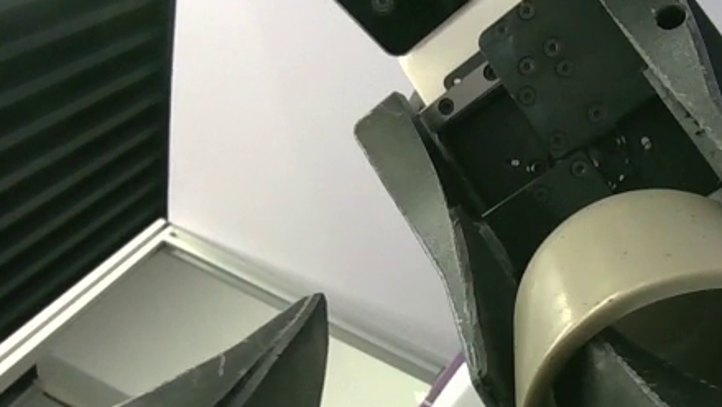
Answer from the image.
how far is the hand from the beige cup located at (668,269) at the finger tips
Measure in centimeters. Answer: 5.6
